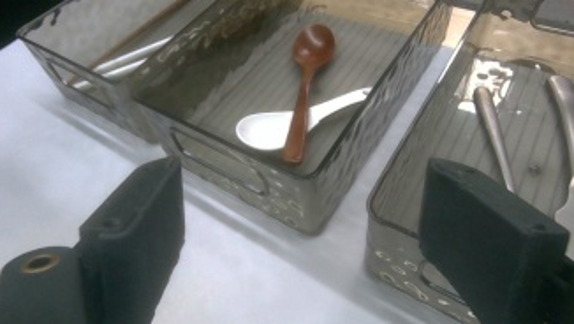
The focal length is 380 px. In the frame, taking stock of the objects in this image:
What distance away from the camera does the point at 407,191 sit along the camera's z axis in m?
0.28

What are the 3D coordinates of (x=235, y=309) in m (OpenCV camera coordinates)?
(-0.034, 0.095, 0.247)

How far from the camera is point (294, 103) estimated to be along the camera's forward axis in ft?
1.15

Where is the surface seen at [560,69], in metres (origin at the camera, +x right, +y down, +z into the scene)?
(0.237, -0.081, 0.341)

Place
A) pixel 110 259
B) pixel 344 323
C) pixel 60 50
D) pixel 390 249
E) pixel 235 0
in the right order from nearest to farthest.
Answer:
pixel 110 259 < pixel 390 249 < pixel 344 323 < pixel 235 0 < pixel 60 50

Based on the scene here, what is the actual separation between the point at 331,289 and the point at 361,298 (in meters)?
0.02

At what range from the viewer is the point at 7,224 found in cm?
30.3

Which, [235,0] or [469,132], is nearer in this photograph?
[469,132]

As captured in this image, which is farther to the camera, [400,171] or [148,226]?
[400,171]

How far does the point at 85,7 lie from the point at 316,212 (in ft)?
1.06

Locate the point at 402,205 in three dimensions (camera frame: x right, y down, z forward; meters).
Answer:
(0.082, 0.031, 0.278)

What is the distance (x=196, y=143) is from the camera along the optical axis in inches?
10.39

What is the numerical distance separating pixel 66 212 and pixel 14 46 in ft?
0.95

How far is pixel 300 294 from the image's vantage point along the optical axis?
24.9cm

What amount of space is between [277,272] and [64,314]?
0.22 meters

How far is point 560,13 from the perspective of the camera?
0.32 meters

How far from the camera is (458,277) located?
0.285 ft

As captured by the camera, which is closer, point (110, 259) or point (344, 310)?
point (110, 259)

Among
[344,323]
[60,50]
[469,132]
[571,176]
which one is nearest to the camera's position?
[344,323]

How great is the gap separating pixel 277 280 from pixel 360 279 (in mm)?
54

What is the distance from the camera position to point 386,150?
30.8 centimetres

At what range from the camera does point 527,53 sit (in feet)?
1.14

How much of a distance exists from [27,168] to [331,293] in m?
0.29
